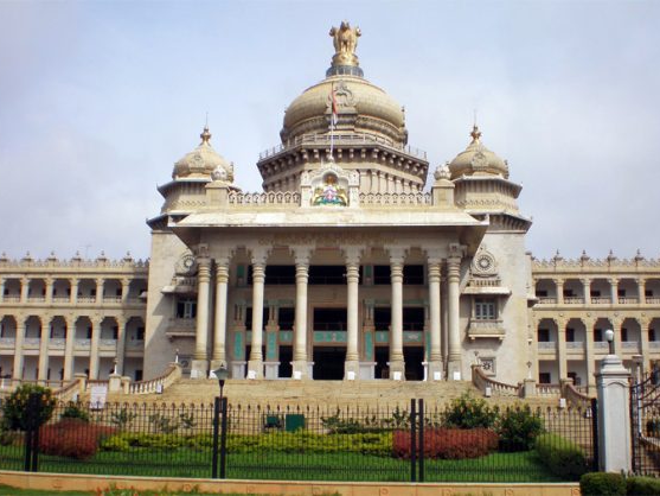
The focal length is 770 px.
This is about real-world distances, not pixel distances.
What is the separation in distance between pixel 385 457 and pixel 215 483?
5.99 meters

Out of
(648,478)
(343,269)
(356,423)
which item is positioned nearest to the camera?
(648,478)

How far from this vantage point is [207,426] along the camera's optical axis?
89.6 feet

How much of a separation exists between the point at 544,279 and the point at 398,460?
42.7m

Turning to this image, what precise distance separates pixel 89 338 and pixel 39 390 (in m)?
38.5

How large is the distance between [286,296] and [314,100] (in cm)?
1580

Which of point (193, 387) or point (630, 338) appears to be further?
point (630, 338)

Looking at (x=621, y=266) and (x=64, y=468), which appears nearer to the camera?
(x=64, y=468)

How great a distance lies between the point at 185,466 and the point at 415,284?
976 inches

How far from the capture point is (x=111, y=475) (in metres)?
18.7

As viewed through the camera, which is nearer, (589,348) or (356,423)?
(356,423)

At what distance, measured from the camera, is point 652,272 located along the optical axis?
60.4m

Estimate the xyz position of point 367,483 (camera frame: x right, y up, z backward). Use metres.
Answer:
(0.88, -5.43, -17.81)

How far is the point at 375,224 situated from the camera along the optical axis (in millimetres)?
37748

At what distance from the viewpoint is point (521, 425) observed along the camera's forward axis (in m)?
23.1

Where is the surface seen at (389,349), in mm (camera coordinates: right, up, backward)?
(3240, -5538, -42154)

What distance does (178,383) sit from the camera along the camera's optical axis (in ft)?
117

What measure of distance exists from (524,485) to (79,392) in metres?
22.0

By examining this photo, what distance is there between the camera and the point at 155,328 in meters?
49.4

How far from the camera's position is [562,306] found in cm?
6039

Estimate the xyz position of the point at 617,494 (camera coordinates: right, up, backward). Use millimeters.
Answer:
(5879, -5019, -15738)

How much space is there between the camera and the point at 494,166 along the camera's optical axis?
163ft

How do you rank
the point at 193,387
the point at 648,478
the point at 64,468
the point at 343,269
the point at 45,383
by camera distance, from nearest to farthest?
1. the point at 648,478
2. the point at 64,468
3. the point at 193,387
4. the point at 343,269
5. the point at 45,383
